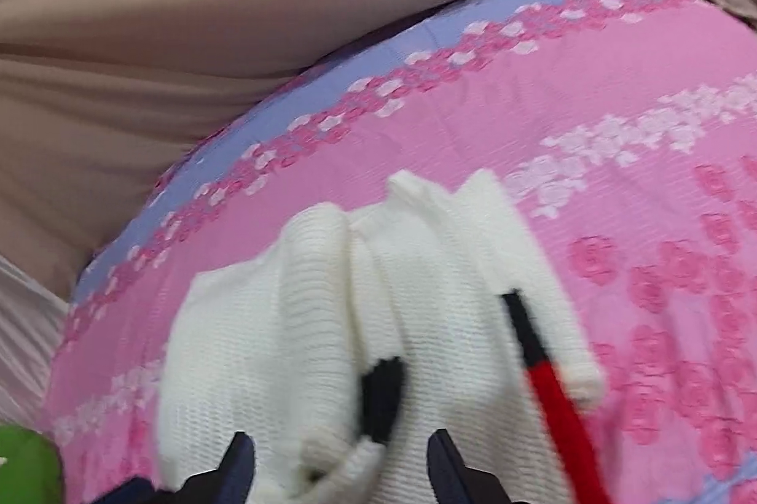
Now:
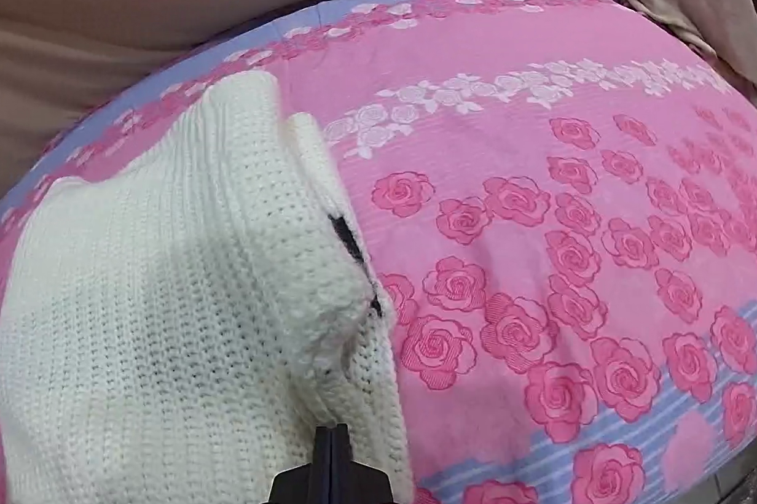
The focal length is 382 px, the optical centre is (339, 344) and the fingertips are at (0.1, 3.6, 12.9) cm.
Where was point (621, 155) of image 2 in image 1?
[753, 205]
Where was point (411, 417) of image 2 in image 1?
[624, 468]
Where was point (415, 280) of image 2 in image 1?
[620, 349]
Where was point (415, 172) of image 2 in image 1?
[601, 237]
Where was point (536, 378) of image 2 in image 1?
[707, 430]
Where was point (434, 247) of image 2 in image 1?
[630, 316]
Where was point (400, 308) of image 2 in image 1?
[611, 376]
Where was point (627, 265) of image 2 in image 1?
out of view
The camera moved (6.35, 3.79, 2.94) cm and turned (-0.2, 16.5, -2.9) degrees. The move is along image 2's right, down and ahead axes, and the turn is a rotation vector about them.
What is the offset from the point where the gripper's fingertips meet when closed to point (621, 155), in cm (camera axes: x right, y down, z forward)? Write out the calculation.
Same point in image 1: (753, 205)
Lens distortion: too large to triangulate
Depth by eye ≈ 17.2 cm
Right of the camera ≈ 18.2 cm
Down from the camera ≈ -12.2 cm
Offset = (right, down, depth) − fingertips = (18.2, -12.2, 17.2) − (0.1, 3.6, 12.9) = (18.1, -15.8, 4.3) cm
Between the fingers? no
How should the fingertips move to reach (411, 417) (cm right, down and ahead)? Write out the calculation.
Same point in image 1: (624, 468)
Lens distortion: too large to triangulate
Depth by eye ≈ 14.4 cm
Right of the camera = (x − centre x) × depth / focal length = (411 − 339) × 14.4 / 382 = 2.7 cm
Down from the camera = (y − centre y) × depth / focal length = (417 − 344) × 14.4 / 382 = 2.8 cm
Offset = (right, down, depth) − fingertips = (2.7, 2.8, 14.4) − (0.1, 3.6, 12.9) = (2.6, -0.8, 1.5) cm
Between the fingers? no
